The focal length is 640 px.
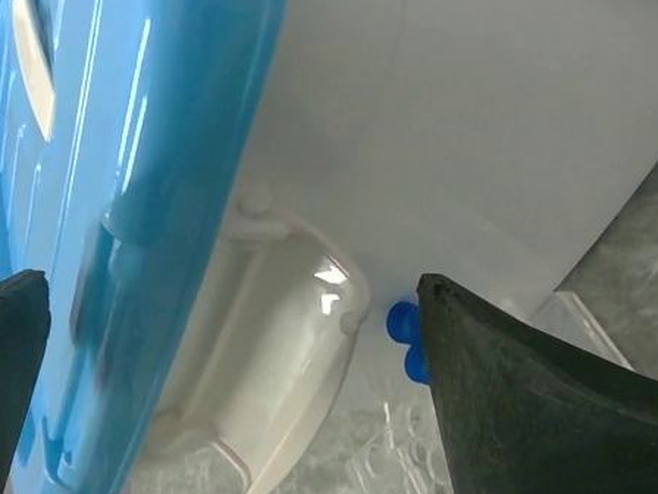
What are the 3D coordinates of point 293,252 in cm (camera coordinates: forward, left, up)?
(14.9, 0.9, -0.1)

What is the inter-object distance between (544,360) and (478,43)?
0.09 m

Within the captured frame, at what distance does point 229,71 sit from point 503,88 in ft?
0.30

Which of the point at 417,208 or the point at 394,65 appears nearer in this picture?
the point at 394,65

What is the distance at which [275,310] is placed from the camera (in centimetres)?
15.7

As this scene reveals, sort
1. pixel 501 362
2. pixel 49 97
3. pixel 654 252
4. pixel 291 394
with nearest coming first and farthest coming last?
pixel 501 362, pixel 291 394, pixel 49 97, pixel 654 252

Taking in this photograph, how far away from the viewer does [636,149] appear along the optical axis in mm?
209

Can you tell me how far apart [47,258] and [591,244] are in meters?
0.19

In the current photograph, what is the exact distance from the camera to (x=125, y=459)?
16.2 centimetres

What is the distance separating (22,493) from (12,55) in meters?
0.19

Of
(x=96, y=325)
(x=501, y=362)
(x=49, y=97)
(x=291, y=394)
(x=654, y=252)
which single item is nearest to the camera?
(x=501, y=362)

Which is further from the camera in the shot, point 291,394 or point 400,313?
point 400,313

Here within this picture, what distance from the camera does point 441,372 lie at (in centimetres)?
13.4

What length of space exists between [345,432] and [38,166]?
9.45 inches

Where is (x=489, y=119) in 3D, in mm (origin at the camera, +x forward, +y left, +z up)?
(172, -42, 34)

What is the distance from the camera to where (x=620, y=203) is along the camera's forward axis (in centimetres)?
22.6

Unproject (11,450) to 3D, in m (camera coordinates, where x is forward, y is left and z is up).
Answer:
(0.122, 0.063, -0.040)

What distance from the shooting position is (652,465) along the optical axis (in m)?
0.07

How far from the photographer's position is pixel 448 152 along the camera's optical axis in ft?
0.56

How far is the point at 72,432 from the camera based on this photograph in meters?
0.16

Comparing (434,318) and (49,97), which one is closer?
(434,318)

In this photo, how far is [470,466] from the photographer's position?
0.385 ft

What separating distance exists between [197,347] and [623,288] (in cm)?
15.4
